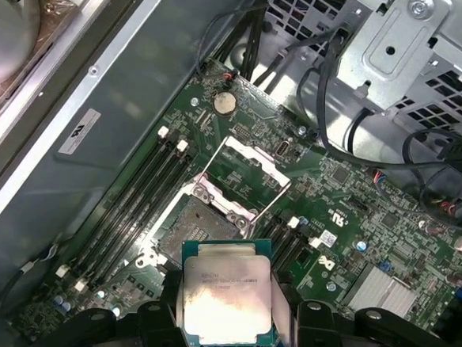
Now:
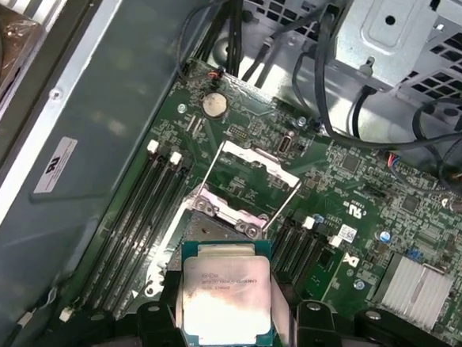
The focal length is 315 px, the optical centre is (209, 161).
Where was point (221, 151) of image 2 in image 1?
[224, 145]
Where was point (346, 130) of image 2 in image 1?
[342, 144]
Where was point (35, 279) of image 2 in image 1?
[42, 232]
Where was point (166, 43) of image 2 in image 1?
[189, 40]
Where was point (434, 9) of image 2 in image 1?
[431, 47]
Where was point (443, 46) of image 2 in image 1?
[437, 80]
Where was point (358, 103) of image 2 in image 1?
[356, 121]
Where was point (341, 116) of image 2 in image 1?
[339, 131]
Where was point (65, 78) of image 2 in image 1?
[103, 58]
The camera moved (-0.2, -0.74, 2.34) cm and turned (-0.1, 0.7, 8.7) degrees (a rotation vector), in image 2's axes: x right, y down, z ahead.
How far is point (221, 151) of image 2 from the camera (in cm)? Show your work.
Same point in image 1: (224, 145)
Lens distortion: small
Corrected for the turn = (224, 145) rotated by (0.1, -0.7, -8.7) degrees = (218, 143)
Shift in y = 143 - 151 = -8 px, too small to triangulate
Estimated depth ≈ 26.3 cm
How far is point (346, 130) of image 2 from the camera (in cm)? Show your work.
Same point in image 1: (342, 144)
Lens distortion: small
Corrected for the turn = (342, 144) rotated by (0.1, -0.7, -8.7) degrees = (333, 124)
Shift in x = 333 - 346 = -13 px
Pixels from centre = 333 - 209 = 124 px
Depth = (focal length * move right - pixels from centre * move ahead) / shift = (315 * (-0.2) - 124 * 2.34) / (-13) = (-63 - 290.16) / (-13) = -353.16 / (-13) = 27.2 cm
